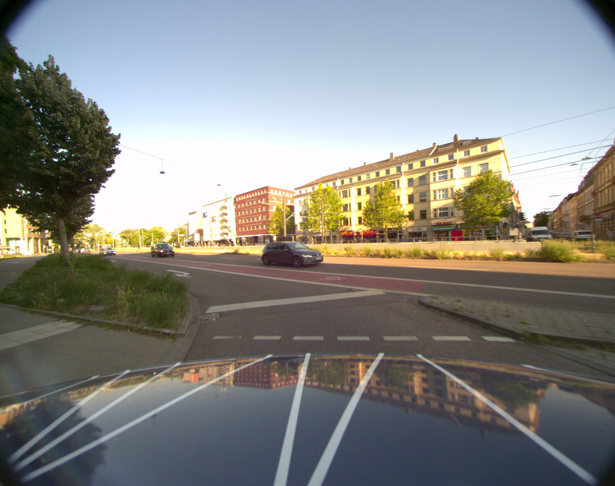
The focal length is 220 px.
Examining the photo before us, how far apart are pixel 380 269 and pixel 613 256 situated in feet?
29.3

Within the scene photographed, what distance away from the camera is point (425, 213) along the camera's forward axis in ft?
158

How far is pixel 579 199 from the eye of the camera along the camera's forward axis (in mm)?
54032

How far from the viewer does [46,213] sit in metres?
7.48

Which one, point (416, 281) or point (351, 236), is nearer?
point (416, 281)

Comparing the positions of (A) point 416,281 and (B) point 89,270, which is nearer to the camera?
(A) point 416,281

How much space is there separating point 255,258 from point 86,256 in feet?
78.2

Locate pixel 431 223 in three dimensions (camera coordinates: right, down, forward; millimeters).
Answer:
(23786, -4210, 41746)

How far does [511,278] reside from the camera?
7.38 meters

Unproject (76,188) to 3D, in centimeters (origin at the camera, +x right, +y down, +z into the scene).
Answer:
(-794, -195, 740)

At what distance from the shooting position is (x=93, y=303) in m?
5.56

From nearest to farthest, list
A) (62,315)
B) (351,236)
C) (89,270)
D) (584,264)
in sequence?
(62,315) < (584,264) < (89,270) < (351,236)

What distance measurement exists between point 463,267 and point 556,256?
339 cm

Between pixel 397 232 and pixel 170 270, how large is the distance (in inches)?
1683

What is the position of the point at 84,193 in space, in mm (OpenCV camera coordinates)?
(-7485, -1709, 7197)

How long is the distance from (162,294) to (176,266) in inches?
403

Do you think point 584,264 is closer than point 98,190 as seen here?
No

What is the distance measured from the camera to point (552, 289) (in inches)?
232

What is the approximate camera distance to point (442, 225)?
4028 cm

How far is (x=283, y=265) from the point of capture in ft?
40.3

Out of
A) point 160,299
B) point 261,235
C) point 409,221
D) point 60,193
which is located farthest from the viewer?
point 261,235

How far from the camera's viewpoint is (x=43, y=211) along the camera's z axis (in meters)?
7.44

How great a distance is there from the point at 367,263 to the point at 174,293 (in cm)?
1017
